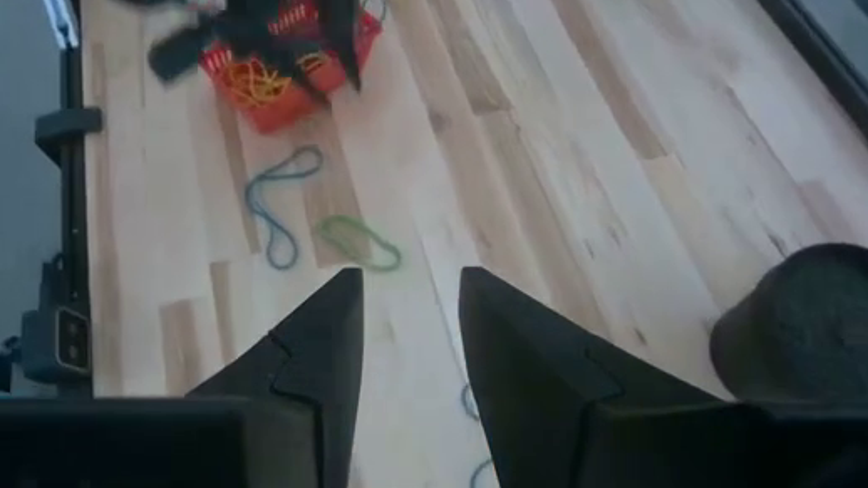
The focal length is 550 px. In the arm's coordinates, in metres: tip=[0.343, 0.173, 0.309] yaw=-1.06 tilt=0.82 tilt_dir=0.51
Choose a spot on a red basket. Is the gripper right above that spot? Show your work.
Red basket: at (275, 113)
Where the gripper would land: (372, 416)
Error right in the image ≈ -0.087 m
Error up in the image ≈ 0.252 m
Image right, in the arm's axes = (cos(yaw), sin(yaw)) = (cos(-1.06), sin(-1.06)) = (0.489, -0.872)
Image up, in the arm's axes = (-sin(yaw), cos(yaw)) = (0.872, 0.489)
Move = error right · image right + error up · image up = -0.087 · (0.489, -0.872) + 0.252 · (0.872, 0.489) = (0.177, 0.199) m
New position = tip + move = (0.343, 0.173) + (0.177, 0.199) = (0.520, 0.372) m
Length of the move = √(0.177² + 0.199²) = 0.266 m
Lined up (within 0.02 m)? 0.266 ≥ 0.02, so no
